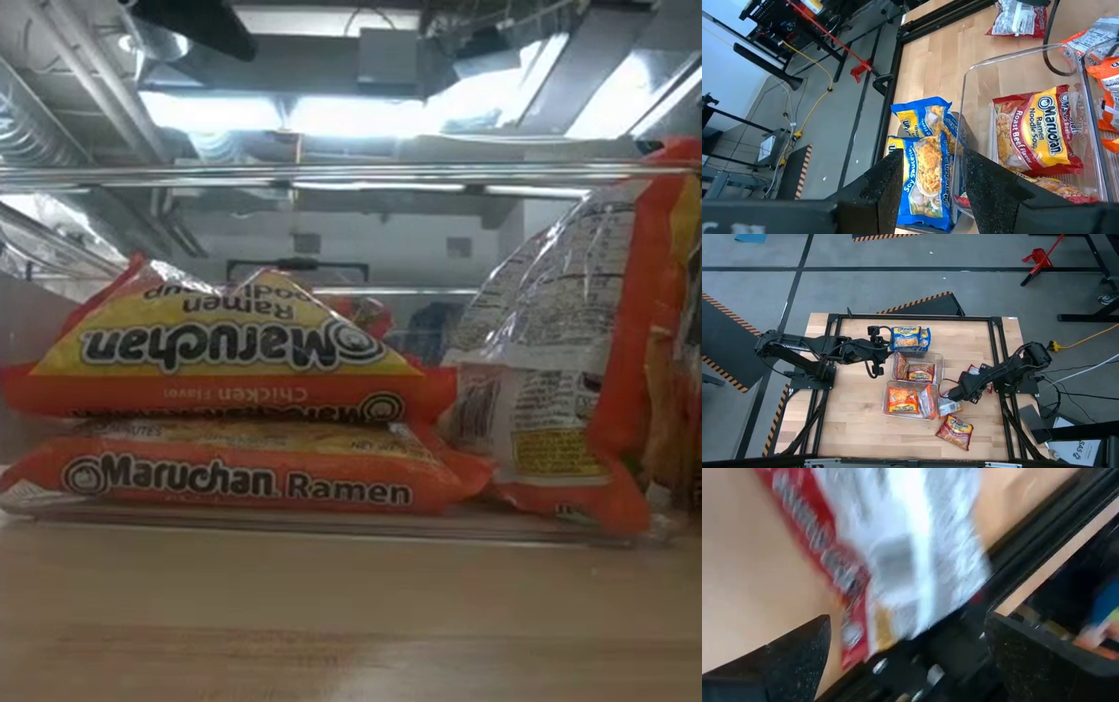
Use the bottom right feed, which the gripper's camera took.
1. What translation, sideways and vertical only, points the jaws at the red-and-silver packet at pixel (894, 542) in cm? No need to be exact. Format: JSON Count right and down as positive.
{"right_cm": -1, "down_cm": -3}
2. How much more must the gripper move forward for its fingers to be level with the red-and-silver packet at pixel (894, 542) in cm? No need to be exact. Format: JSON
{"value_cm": 2}
